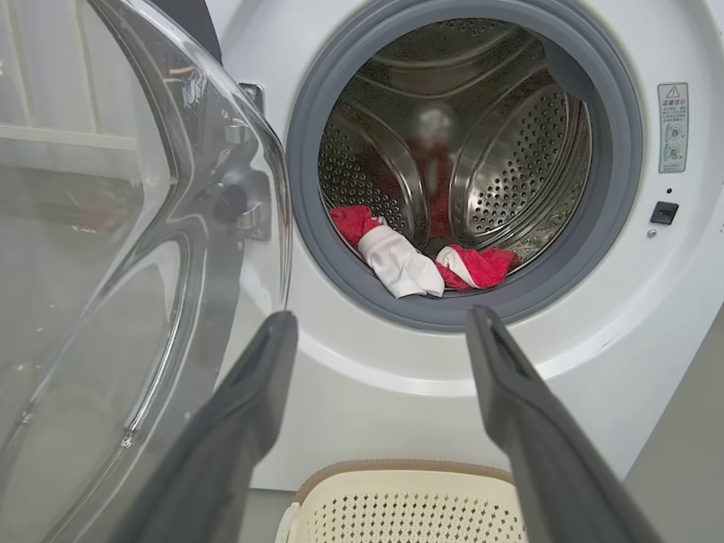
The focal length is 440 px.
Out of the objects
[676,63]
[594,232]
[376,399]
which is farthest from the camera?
[376,399]

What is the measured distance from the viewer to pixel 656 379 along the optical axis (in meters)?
0.46

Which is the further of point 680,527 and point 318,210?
point 680,527

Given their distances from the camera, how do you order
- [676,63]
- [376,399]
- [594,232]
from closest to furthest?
[676,63] < [594,232] < [376,399]

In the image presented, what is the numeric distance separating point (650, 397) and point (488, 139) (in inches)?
16.16

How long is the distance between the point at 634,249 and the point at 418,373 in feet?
0.83

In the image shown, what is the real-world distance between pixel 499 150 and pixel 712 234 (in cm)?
34.0

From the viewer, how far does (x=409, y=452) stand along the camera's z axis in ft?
1.71

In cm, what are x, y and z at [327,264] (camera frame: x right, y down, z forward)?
(-3.2, -0.7, 41.8)

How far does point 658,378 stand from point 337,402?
1.132ft

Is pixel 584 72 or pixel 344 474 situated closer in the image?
pixel 584 72

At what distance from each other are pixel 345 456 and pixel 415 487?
8.7 cm

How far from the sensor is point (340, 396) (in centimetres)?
48.4

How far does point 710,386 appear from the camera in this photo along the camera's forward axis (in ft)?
2.71

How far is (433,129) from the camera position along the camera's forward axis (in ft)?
2.15

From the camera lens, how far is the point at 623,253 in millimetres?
406

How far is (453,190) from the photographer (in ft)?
2.24

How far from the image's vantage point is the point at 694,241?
383 mm

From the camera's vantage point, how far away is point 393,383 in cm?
48.1

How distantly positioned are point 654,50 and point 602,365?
305 millimetres

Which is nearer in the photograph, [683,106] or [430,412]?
[683,106]

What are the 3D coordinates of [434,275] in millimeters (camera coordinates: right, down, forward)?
(79, 5, 481)

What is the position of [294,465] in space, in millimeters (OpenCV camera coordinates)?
(-80, 231, 544)
